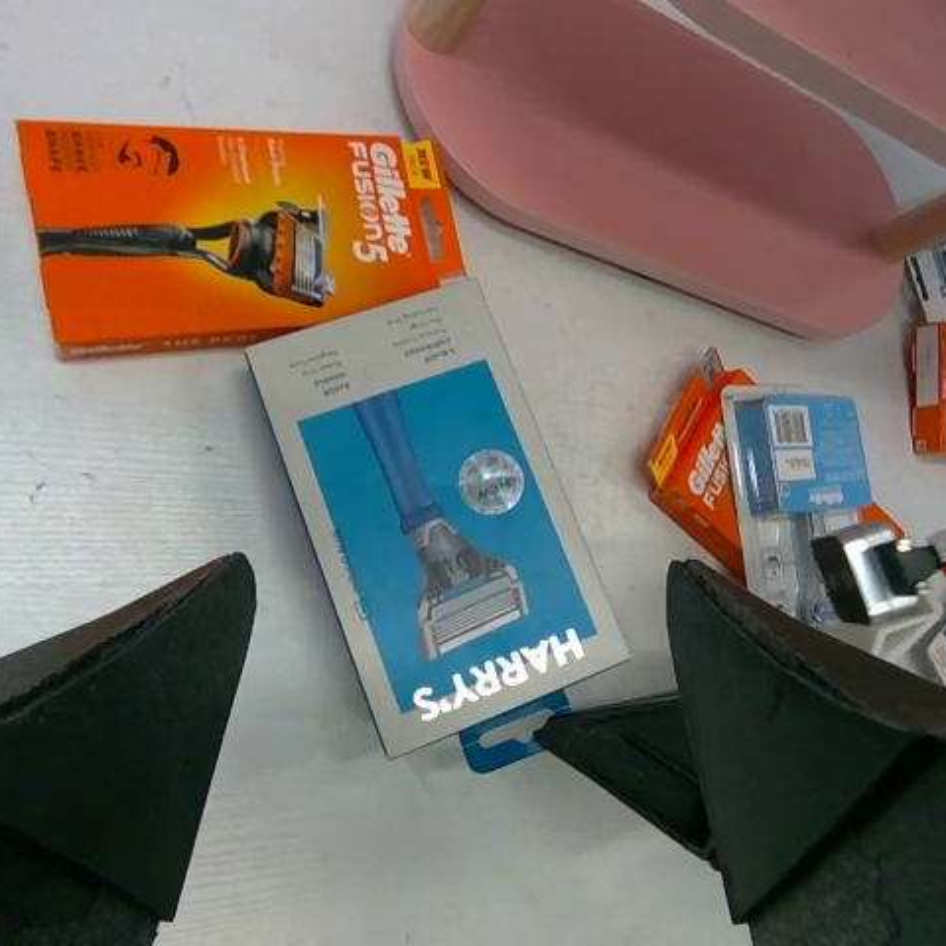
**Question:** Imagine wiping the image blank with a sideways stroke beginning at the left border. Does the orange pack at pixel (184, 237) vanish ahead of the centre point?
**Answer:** Yes.

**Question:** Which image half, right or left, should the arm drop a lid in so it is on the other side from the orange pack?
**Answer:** Right.

